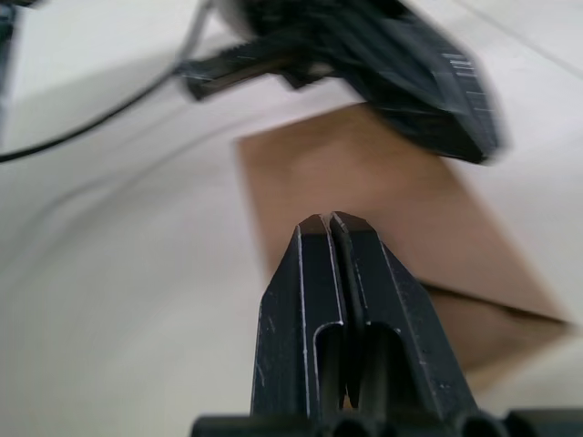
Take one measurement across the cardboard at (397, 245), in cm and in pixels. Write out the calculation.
Real size ~ 11.5 cm
Endpoints: (244, 139), (542, 346)
Apparent size = sqrt((542 - 244)**2 + (346 - 139)**2) = 363 px
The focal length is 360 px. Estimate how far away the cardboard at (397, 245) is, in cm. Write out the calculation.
Depth = focal length * real size / apparent size = 360 * 11.5 / 363 = 11.4 cm
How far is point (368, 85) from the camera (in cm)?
10.7
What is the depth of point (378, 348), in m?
0.061
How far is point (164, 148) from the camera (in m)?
0.235
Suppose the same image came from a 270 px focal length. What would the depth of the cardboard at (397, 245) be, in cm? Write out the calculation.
Depth = focal length * real size / apparent size = 270 * 11.5 / 363 = 8.6 cm
